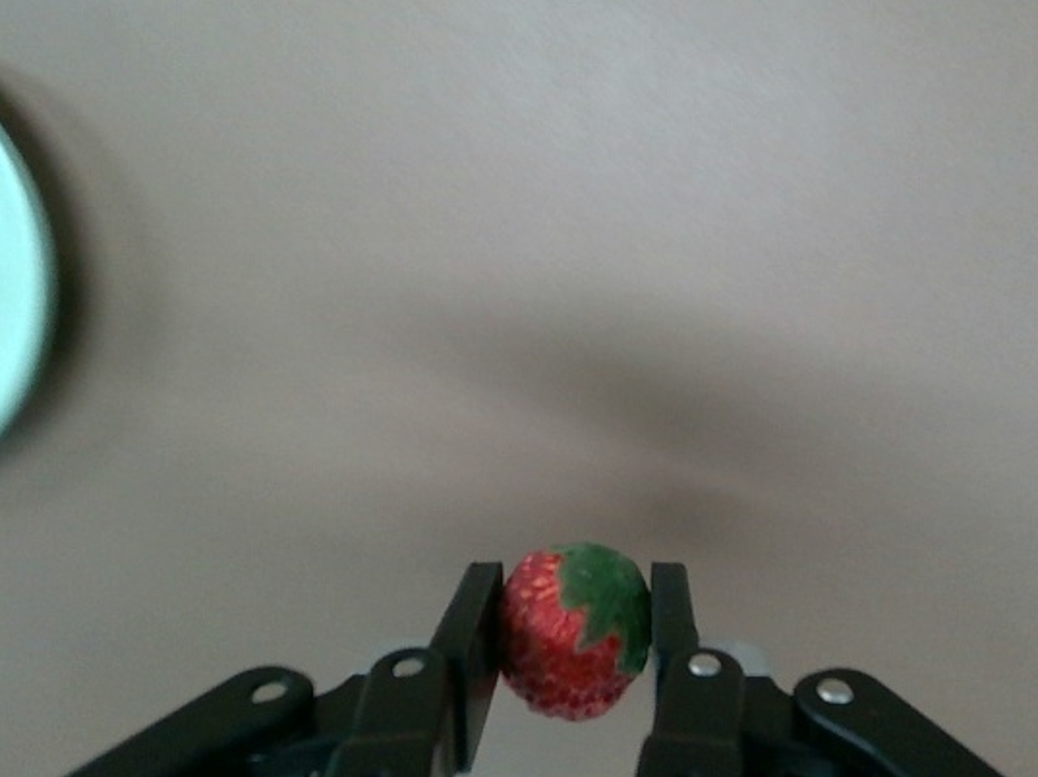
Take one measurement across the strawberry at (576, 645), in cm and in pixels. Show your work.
Physical size ≈ 3.2 cm
Endpoints: (576, 546), (576, 719)
Size in pixels = 719 − 546 = 173 px
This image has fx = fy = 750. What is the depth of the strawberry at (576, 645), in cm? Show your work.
Depth = focal length × physical size ÷ size in pixels = 750 × 3.2 ÷ 173 = 13.9 cm
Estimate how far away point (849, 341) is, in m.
0.295
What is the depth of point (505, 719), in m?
0.325
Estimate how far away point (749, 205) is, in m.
0.289
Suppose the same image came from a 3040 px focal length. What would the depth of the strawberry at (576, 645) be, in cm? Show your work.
Depth = focal length × physical size ÷ size in pixels = 3040 × 3.2 ÷ 173 = 56.2 cm
